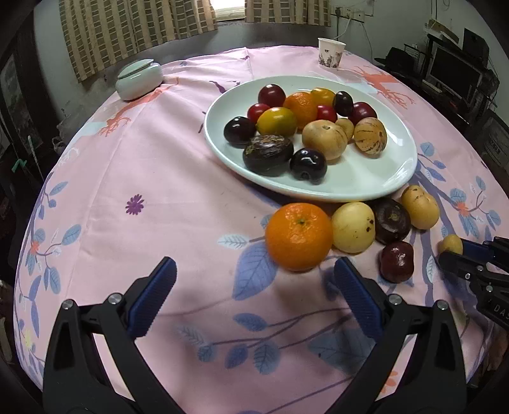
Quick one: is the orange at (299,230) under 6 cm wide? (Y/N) Y
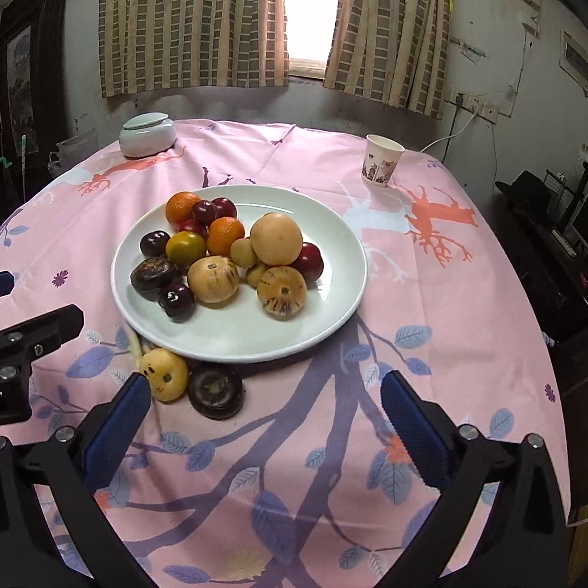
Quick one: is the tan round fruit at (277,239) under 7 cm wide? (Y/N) Y
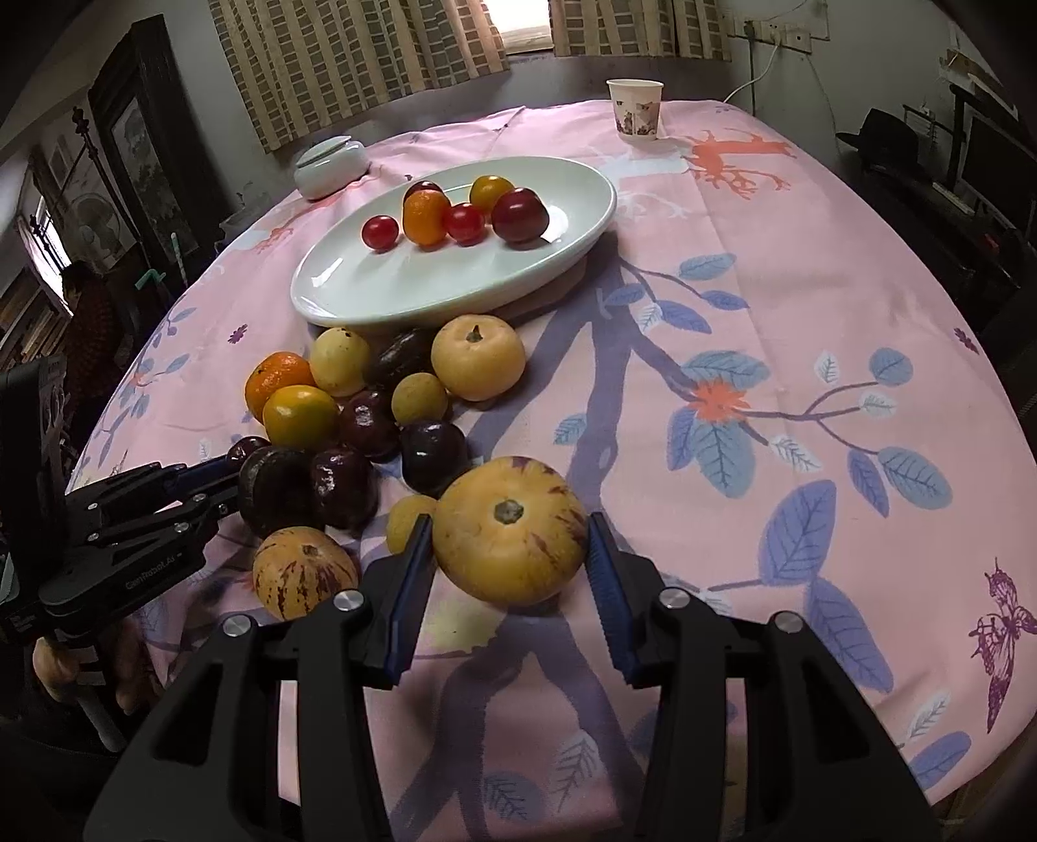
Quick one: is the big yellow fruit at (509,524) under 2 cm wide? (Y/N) N
